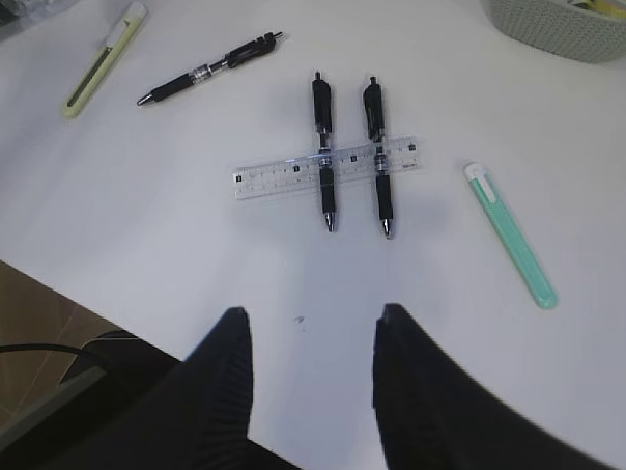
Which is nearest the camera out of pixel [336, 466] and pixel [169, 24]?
Pixel [336, 466].
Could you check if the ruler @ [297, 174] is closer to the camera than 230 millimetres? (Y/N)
N.
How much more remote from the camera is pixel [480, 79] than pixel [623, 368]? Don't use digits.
Fifty-nine millimetres.
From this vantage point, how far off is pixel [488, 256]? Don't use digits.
Four hundred sixteen millimetres.
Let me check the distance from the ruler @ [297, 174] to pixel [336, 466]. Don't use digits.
Two hundred thirty-two millimetres.
